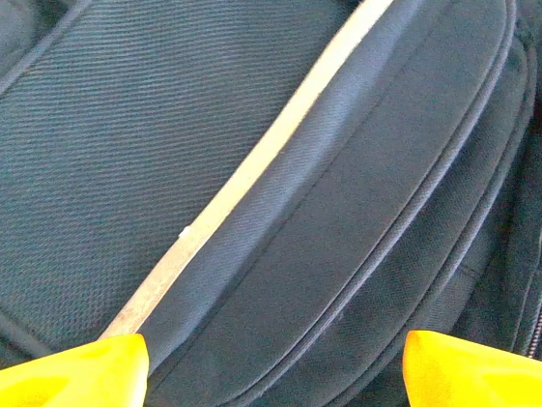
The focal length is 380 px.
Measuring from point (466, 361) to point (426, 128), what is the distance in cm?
10.1

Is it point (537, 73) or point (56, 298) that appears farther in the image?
point (537, 73)

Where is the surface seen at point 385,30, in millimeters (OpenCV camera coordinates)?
(46, -70, 154)

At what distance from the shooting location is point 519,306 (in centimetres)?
14.4

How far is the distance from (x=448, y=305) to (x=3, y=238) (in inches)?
6.89

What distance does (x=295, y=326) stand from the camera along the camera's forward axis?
0.431 ft

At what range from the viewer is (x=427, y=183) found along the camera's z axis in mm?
144

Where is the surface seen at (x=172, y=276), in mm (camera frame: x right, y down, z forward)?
(-34, 25, 128)

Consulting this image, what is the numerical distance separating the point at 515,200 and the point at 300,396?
123 mm

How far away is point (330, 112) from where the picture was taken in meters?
0.144

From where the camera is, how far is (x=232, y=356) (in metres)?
0.128

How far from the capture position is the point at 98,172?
0.144 m

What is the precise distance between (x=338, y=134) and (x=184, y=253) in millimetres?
73

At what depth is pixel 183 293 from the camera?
0.416ft

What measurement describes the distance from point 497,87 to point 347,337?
12.8 cm

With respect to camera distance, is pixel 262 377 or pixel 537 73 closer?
pixel 262 377

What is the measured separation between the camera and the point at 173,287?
0.127m

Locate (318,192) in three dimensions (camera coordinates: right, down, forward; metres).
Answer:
(0.018, -0.004, 0.143)

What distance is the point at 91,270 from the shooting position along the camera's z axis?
0.435 feet

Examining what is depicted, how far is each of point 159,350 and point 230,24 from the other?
0.131m
